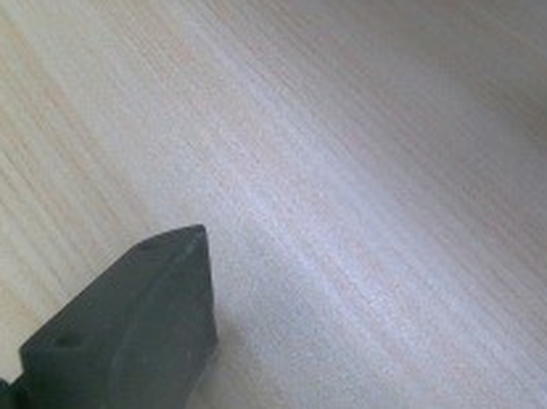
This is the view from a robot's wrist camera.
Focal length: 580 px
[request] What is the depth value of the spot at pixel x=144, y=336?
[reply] roughly 7.2 cm
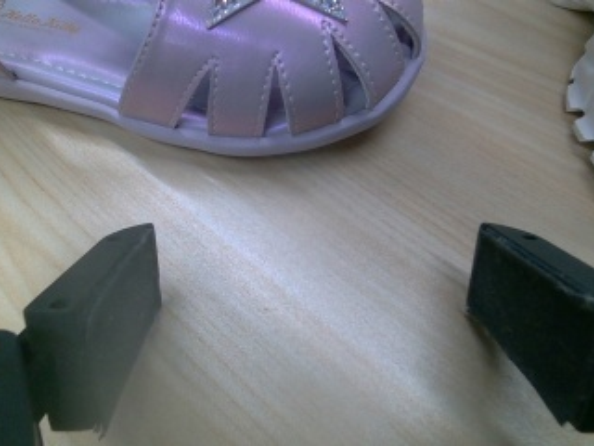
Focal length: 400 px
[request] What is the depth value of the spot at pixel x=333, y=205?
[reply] roughly 11.8 cm
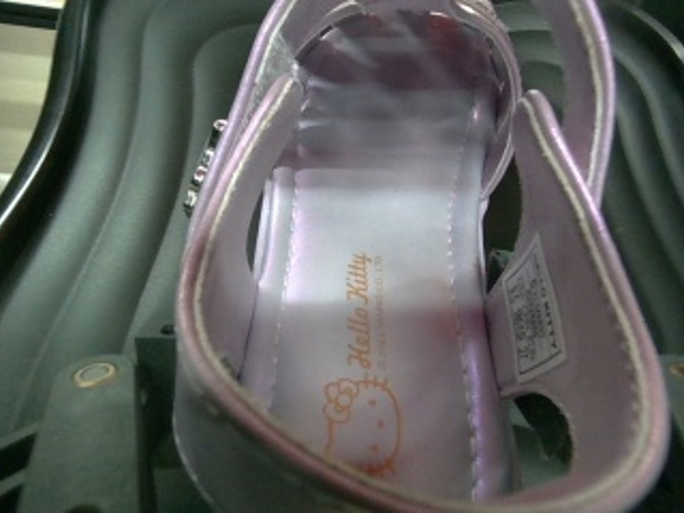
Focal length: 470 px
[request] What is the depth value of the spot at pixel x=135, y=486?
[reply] roughly 5.0 cm
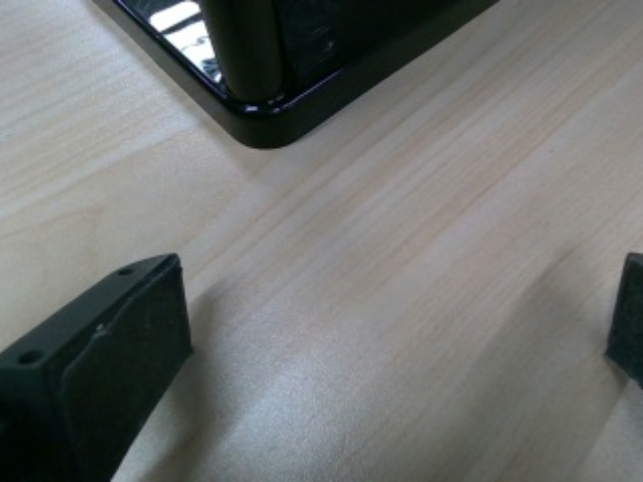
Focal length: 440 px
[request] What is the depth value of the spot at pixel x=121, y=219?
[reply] roughly 11.5 cm
